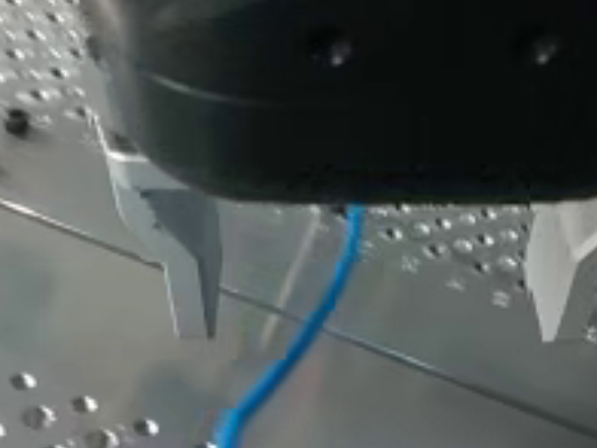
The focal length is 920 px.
Question: Say the depth of the spot at pixel (98, 245).
a) 33.5 centimetres
b) 19.3 centimetres
Answer: a

Question: What's the distance to the spot at pixel (22, 114) from the camera position?
a) 74.2 centimetres
b) 18.5 centimetres
c) 148.7 centimetres
d) 37.1 centimetres
Answer: d

Question: What's nearer the camera in this picture, the spot at pixel (7, 394) or the spot at pixel (424, 230)?
a) the spot at pixel (7, 394)
b) the spot at pixel (424, 230)
Answer: a

Question: How far apart are the spot at pixel (86, 431) and the spot at pixel (22, 114) in real space, point to point?
a) 15.0 centimetres
b) 58.5 centimetres
c) 37.2 centimetres
d) 23.6 centimetres
Answer: a

Question: depth of the spot at pixel (233, 443)
a) 16.8 centimetres
b) 48.7 centimetres
c) 28.6 centimetres
Answer: c

Question: does the spot at pixel (86, 431) exceed 40 centimetres in distance from the camera
a) Yes
b) No
Answer: b

Question: How much distance separates the camera from the spot at pixel (382, 281)?
a) 36.5 centimetres
b) 20.1 centimetres
Answer: a

